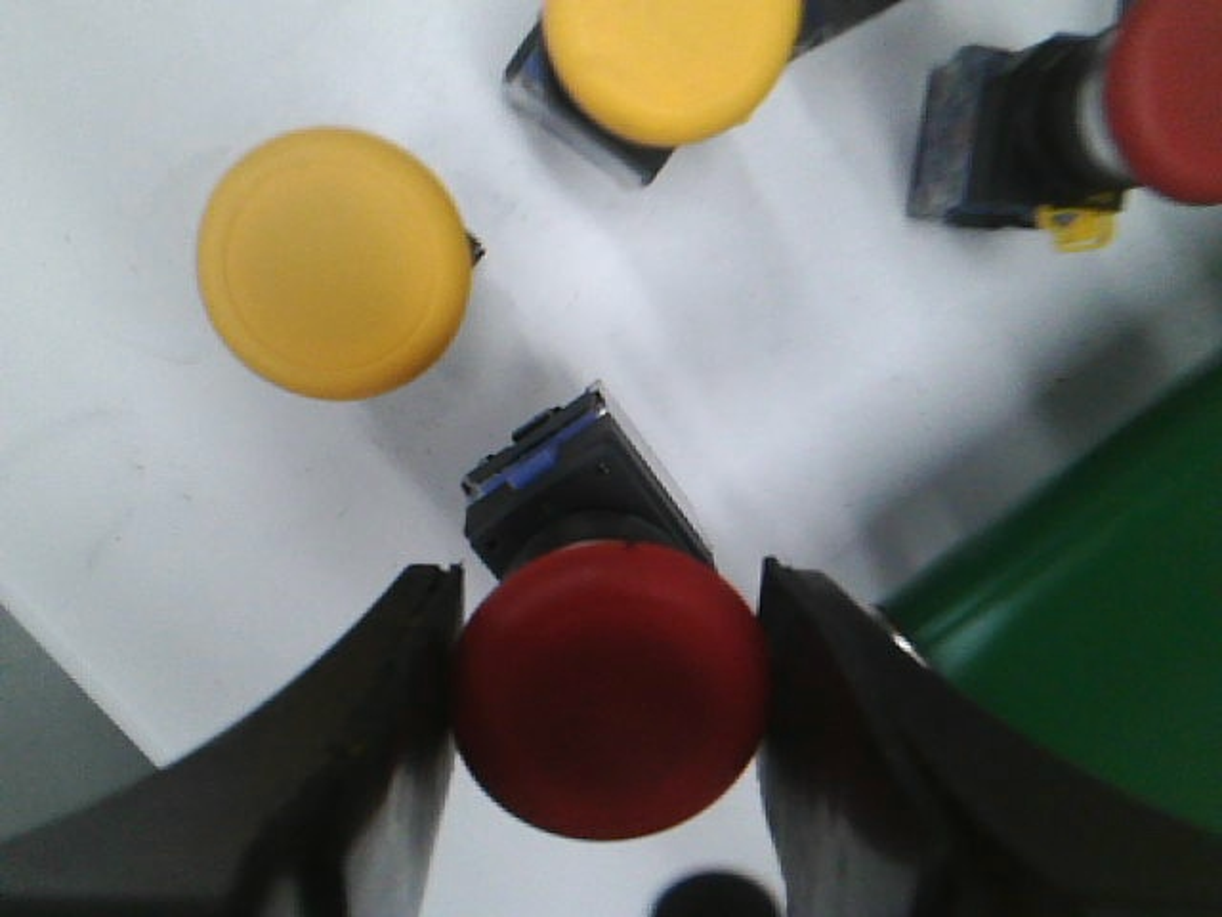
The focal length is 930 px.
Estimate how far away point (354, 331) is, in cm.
13.6
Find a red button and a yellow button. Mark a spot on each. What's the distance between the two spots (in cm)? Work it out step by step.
Red button: pixel (613, 663), depth ≈ 11.0 cm
Yellow button: pixel (333, 237), depth ≈ 13.3 cm
Difference across the image ≈ 6.7 cm
Depth difference = 13.3 − 11.0 = 2.3 cm
Total distance = √(difference across the image² + depth difference²) = √(6.7² + 2.3²) = 7.1 cm
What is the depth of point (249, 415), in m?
0.208
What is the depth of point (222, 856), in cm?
5.9
